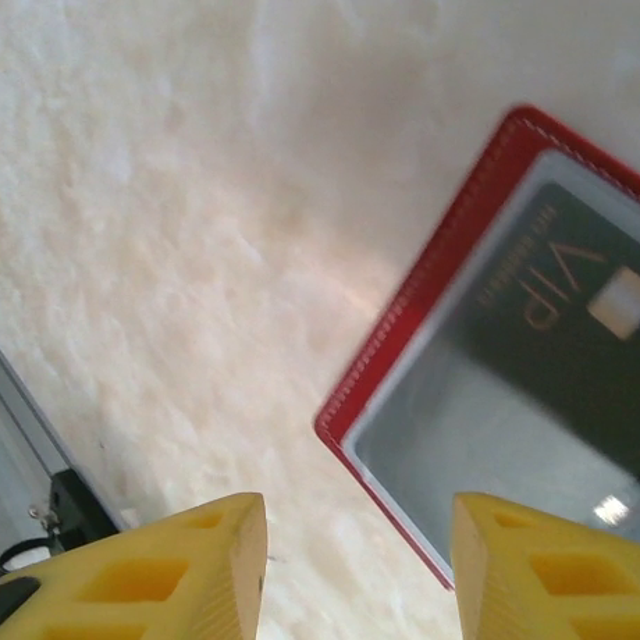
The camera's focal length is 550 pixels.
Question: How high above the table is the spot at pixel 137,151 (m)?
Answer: 0.000 m

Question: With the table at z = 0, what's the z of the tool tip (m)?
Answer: 0.051 m

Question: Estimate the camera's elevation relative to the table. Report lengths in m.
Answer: 0.116 m

